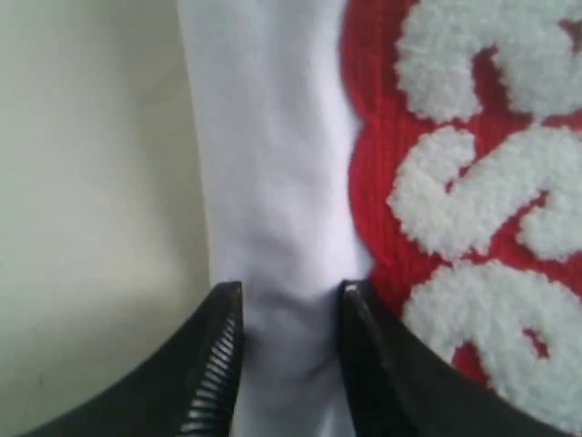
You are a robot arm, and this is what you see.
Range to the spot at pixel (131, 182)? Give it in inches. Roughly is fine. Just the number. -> 4
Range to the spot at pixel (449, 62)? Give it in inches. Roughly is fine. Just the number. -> 4
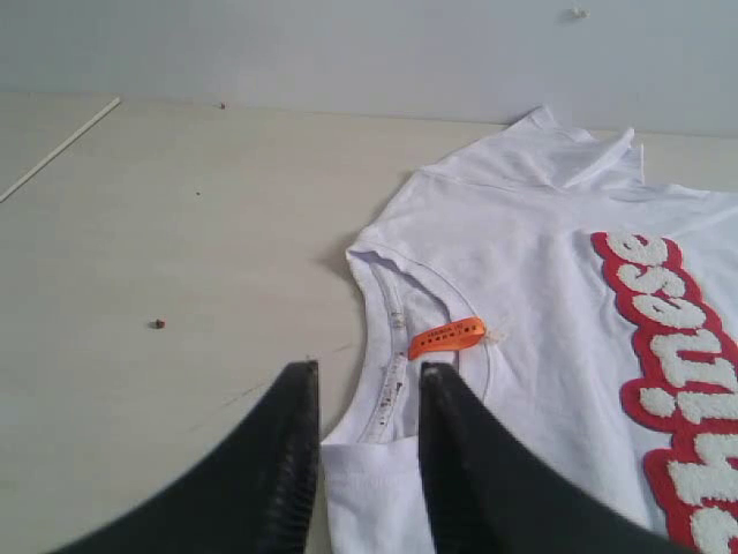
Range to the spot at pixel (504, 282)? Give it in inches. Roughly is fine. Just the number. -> 17
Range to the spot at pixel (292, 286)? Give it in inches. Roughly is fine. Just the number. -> 16
